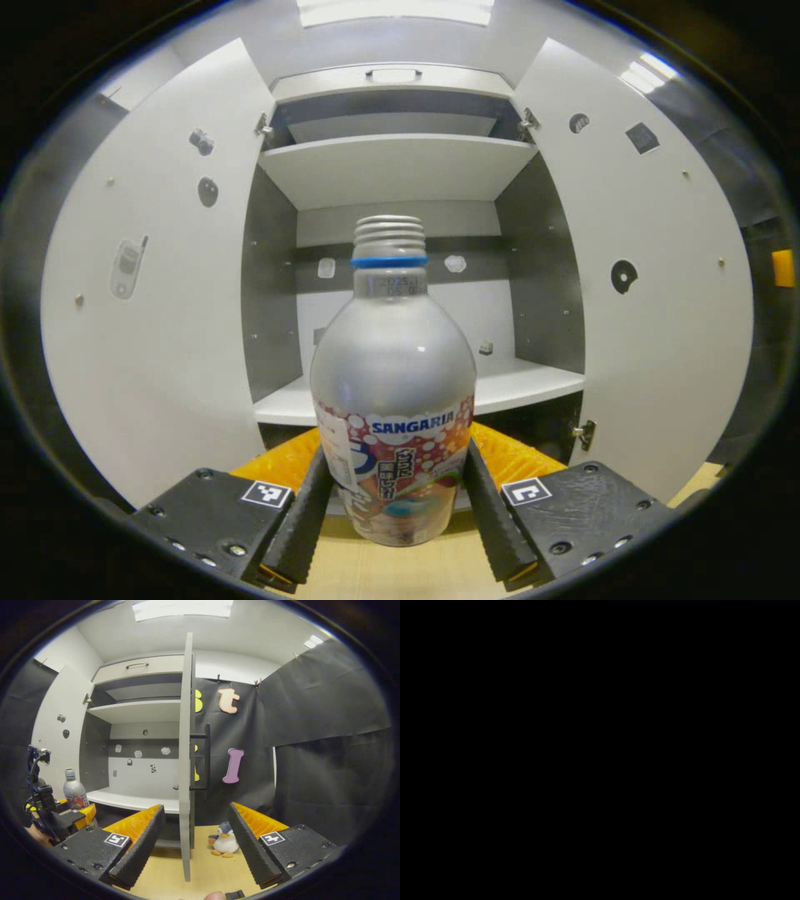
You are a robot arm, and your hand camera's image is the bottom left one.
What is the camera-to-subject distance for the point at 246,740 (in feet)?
3.254

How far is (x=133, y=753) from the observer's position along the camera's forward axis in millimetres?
657

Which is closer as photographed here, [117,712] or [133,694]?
[117,712]

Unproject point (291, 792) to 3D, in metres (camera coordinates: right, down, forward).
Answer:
(0.606, 0.309, 0.672)

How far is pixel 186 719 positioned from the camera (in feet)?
0.634

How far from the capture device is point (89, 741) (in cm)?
47.4

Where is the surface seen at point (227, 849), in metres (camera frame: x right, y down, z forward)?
(0.154, 0.572, 0.487)

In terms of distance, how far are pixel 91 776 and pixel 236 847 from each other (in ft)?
2.820

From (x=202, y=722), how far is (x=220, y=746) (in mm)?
235

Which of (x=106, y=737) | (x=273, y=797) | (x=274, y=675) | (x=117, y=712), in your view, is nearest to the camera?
(x=117, y=712)

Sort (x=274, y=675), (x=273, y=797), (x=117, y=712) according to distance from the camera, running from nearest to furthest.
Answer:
(x=117, y=712) → (x=274, y=675) → (x=273, y=797)

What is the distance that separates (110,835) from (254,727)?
110.9 centimetres

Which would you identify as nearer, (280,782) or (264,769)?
(280,782)

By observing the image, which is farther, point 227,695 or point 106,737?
point 227,695

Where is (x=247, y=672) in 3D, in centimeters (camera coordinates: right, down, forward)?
(57.0, -103.1, 123.0)

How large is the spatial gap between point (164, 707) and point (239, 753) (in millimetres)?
688

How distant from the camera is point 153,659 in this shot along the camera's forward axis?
17.93 inches

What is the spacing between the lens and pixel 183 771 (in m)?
0.185

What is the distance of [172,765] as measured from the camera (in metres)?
0.674

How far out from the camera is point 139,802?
1.659ft

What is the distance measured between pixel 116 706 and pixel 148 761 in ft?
1.187

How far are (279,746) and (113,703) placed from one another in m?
1.132

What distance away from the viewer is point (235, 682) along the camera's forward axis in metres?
1.042
